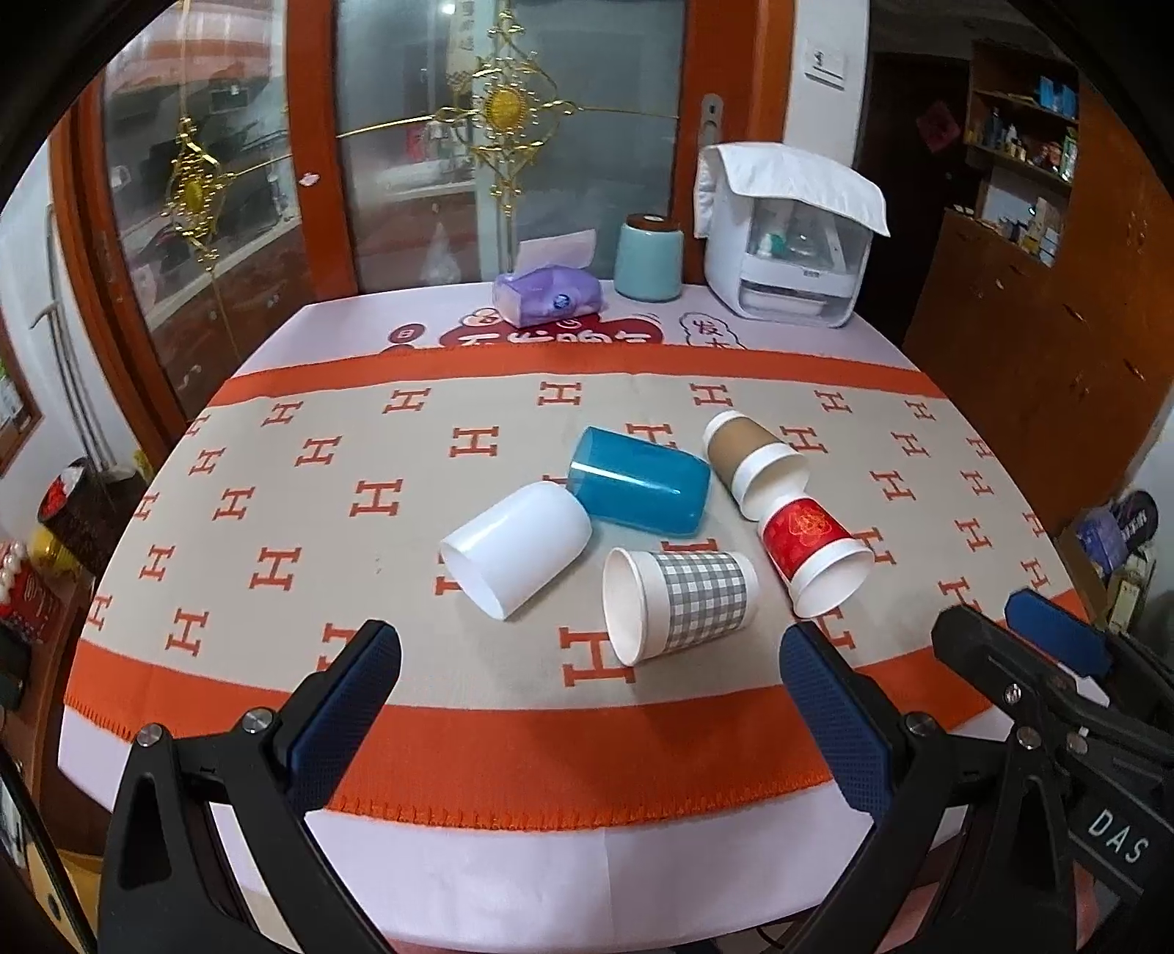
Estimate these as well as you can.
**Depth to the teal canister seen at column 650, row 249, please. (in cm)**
Looks like 61.3 centimetres.

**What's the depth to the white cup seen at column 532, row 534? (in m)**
Roughly 0.287 metres from the viewpoint.

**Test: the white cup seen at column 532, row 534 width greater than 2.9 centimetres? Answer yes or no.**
yes

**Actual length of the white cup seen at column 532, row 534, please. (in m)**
Looks like 0.101 metres.

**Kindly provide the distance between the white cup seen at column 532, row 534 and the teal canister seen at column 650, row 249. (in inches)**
21.1 inches or so.

